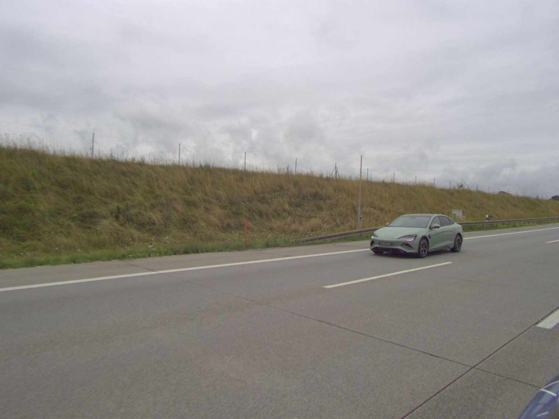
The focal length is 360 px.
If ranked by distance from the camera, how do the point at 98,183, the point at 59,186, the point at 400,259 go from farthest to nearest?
the point at 98,183 > the point at 59,186 > the point at 400,259

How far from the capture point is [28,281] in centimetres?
745

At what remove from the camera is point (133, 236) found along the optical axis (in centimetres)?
1521

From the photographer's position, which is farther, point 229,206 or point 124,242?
point 229,206

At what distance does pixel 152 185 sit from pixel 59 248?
664 centimetres

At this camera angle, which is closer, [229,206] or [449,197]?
[229,206]

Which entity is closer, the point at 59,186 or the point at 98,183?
the point at 59,186

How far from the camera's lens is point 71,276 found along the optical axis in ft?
26.6

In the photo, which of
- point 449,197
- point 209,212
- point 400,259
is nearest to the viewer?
point 400,259

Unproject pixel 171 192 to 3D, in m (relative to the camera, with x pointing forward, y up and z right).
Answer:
(18.99, 0.88, -5.70)

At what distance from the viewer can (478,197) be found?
51.6 m

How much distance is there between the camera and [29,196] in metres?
14.5

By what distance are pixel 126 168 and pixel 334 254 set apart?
1223cm

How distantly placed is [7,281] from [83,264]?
98.1 inches

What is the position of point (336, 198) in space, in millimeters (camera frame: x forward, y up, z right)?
(28055, 810, 4293)

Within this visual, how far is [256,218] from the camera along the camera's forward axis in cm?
2124

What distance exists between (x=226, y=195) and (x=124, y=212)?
6556mm

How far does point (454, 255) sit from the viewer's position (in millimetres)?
13078

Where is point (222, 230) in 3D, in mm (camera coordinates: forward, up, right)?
(18797, -1034, -2947)

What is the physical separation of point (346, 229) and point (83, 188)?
46.2 feet

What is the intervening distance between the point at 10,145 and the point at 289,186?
1647 cm

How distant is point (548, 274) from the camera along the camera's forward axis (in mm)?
9239

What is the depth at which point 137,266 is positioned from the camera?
31.9ft
